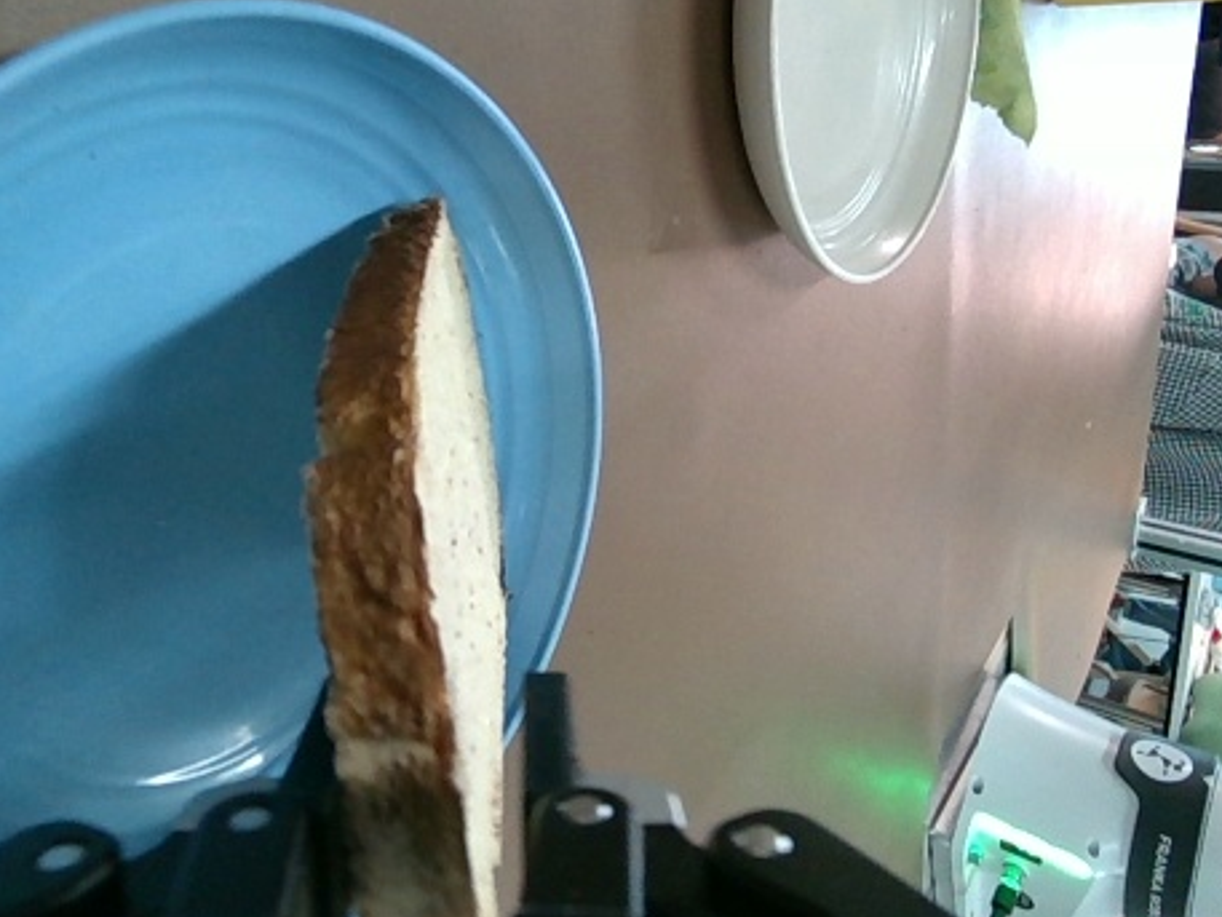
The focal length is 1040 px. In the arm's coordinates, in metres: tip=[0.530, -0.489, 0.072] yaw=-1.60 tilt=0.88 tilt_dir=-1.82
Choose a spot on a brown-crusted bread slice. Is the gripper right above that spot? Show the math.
Brown-crusted bread slice: pixel (405, 506)
Where the gripper would land: (197, 599)
Offset right in the image ≈ -0.027 m (measured parallel to the ground, though from here the point appears right of the landing spot)
Offset up in the image ≈ 0.054 m
Image right, in the arm's axes = (cos(yaw), sin(yaw)) = (cos(-1.60), sin(-1.60)) = (-0.029, -1.000)
Image up, in the arm's axes = (-sin(yaw), cos(yaw)) = (1.000, -0.029)
Move = offset right × image right + offset up × image up = -0.027 × (-0.029, -1.000) + 0.054 × (1.000, -0.029) = (0.055, 0.025) m
Goal = tip + move = (0.530, -0.489) + (0.055, 0.025) = (0.585, -0.464) m
Distance to move = √(0.055² + 0.025²) = 0.060 m
Lined up (within 0.02 m)? 0.060 ≥ 0.02, so no
